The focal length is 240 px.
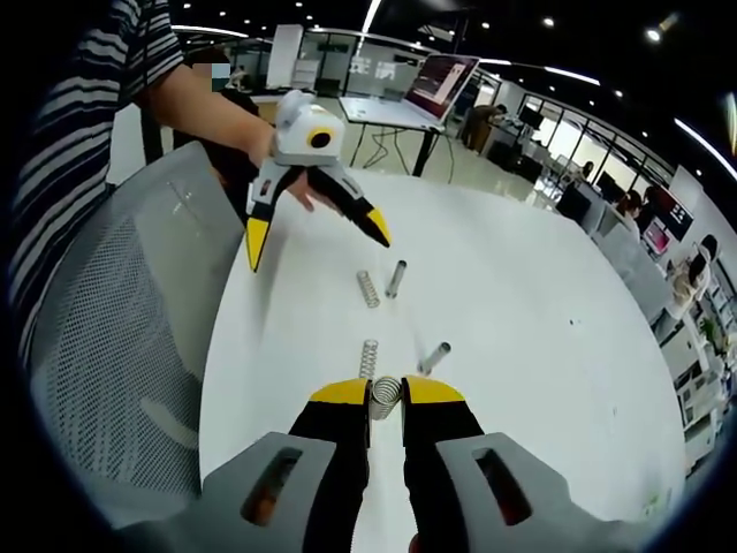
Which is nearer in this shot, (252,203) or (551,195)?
(252,203)

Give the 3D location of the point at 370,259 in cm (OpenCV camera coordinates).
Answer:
(-1.2, -1.9, 36.6)

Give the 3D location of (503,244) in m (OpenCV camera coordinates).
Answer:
(0.284, -0.062, 0.498)

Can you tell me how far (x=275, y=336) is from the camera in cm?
24.6

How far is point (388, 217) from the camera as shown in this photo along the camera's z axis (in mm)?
462

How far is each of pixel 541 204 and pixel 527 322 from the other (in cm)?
423.9

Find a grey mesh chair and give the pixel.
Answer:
[126,334]

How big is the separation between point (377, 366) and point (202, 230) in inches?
11.47

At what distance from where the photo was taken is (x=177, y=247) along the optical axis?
22.7 cm

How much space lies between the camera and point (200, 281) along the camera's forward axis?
0.26 metres

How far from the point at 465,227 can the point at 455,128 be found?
5.17 meters

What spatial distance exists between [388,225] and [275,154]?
0.845 feet

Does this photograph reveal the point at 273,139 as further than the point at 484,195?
No

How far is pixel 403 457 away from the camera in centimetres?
18.2

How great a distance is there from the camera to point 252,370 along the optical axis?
0.697 feet

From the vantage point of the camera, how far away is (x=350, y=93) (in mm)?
4182

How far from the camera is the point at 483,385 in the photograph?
25.3cm

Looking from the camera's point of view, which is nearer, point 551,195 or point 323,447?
point 323,447
